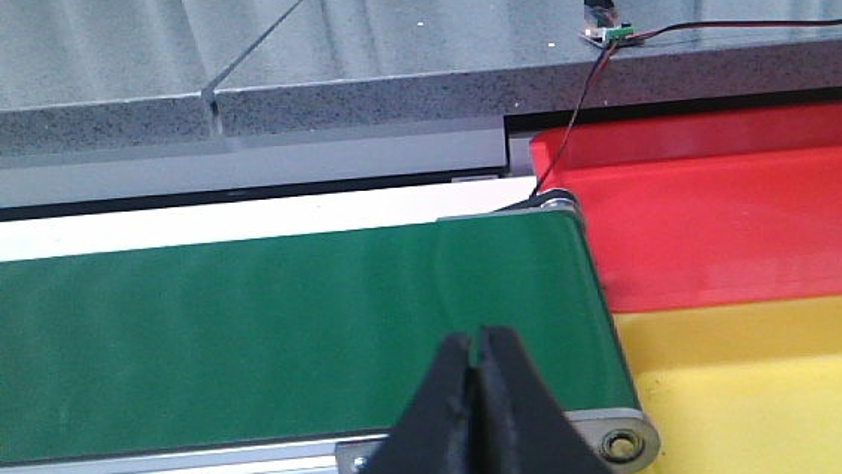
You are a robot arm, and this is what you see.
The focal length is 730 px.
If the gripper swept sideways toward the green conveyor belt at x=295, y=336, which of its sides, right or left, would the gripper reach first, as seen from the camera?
right

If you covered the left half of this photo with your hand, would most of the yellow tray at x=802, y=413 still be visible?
yes

